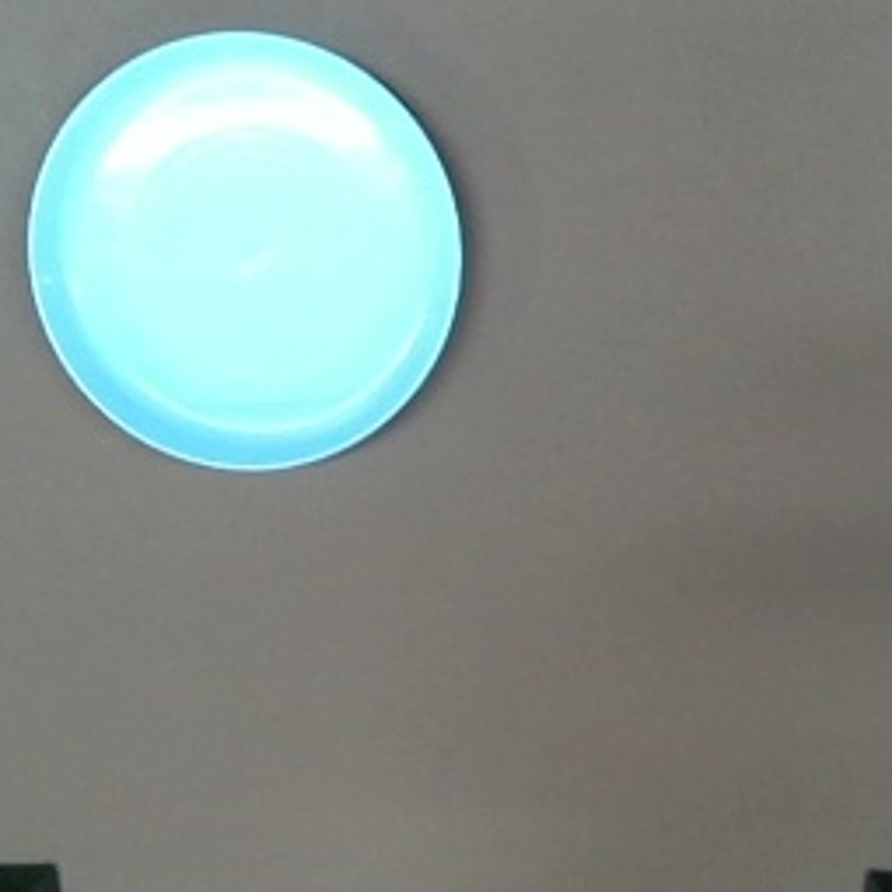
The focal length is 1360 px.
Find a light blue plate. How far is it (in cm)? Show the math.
Location: (243, 211)
Endpoints: (244, 33), (244, 466)
Size in pixels = 466 - 33 = 433 px
Physical size ~ 18.5 cm
Depth = focal length * physical size / size in pixels = 1360 * 18.5 / 433 = 58.1 cm
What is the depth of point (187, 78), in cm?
57.1
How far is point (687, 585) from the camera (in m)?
0.620
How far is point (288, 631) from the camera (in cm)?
62.4
